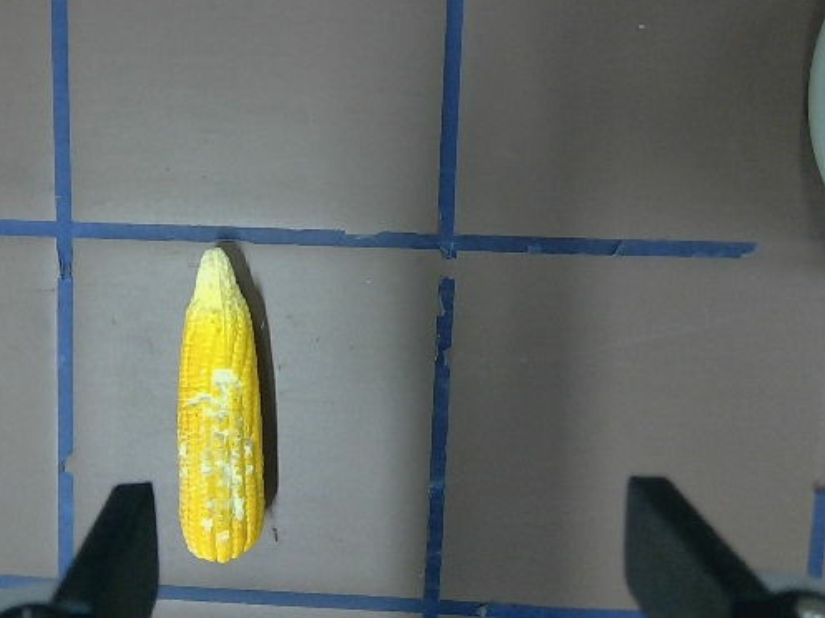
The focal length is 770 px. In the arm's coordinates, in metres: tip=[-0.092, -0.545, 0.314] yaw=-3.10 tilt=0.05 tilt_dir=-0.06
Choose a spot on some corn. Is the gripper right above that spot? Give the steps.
Corn: pixel (218, 409)
Spot straight below the gripper: (371, 262)
Offset right in the image ~ -0.091 m
Offset up in the image ~ -0.082 m
Image right, in the arm's axes = (cos(yaw), sin(yaw)) = (cos(-3.10), sin(-3.10)) = (-0.999, -0.042)
Image up, in the arm's axes = (-sin(yaw), cos(yaw)) = (0.042, -0.999)
Move = offset right * image right + offset up * image up = -0.091 * (-0.999, -0.042) + (-0.082) * (0.042, -0.999) = (0.087, 0.086) m
New position = tip + move = (-0.092, -0.545) + (0.087, 0.086) = (-0.005, -0.459) m
Distance to move = sqrt(0.087**2 + 0.086**2) = 0.122 m
Lined up (within 0.02 m)? 0.122 >= 0.02, so no
